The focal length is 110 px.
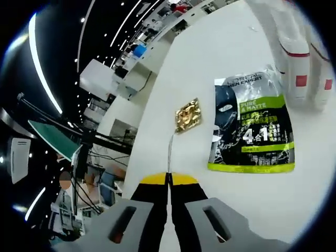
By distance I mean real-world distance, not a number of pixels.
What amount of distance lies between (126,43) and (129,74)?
2716mm

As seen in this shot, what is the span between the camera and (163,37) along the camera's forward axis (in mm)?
1994

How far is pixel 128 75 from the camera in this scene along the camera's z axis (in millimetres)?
3050

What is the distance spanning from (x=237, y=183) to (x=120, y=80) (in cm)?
399.5

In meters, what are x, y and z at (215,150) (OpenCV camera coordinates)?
(0.065, 0.038, 0.143)

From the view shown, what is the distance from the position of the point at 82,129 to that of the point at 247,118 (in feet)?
2.01

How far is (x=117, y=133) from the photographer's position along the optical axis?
189.6cm

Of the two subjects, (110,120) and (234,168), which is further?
(110,120)

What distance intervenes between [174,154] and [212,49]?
0.30m

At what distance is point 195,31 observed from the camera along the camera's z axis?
425mm

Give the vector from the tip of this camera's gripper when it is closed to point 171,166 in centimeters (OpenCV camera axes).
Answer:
(-0.6, 2.3, 6.7)

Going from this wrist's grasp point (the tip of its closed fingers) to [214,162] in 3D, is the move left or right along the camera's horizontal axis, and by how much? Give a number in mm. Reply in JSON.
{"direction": "right", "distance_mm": 50}

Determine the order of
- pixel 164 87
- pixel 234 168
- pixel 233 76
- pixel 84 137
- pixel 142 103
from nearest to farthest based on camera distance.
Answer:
pixel 234 168
pixel 233 76
pixel 164 87
pixel 84 137
pixel 142 103

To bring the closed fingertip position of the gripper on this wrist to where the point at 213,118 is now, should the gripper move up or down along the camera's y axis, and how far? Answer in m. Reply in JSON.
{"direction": "up", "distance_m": 0.065}

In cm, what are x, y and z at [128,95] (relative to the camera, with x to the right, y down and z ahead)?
(-156.0, -110.1, 397.2)

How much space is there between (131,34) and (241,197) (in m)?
6.03

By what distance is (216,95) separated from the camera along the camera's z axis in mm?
180

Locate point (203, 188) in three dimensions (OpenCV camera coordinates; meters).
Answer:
(0.048, 0.090, 0.132)

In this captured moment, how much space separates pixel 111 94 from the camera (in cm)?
376.5

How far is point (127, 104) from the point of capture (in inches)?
71.31

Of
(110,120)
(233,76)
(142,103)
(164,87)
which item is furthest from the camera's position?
(142,103)

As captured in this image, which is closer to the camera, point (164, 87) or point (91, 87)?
point (164, 87)

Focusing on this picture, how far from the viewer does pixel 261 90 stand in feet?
0.38

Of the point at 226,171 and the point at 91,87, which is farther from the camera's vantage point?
the point at 91,87

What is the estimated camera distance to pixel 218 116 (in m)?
0.16

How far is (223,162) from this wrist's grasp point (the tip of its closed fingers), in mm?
60

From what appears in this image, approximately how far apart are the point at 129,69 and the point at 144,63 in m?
0.65
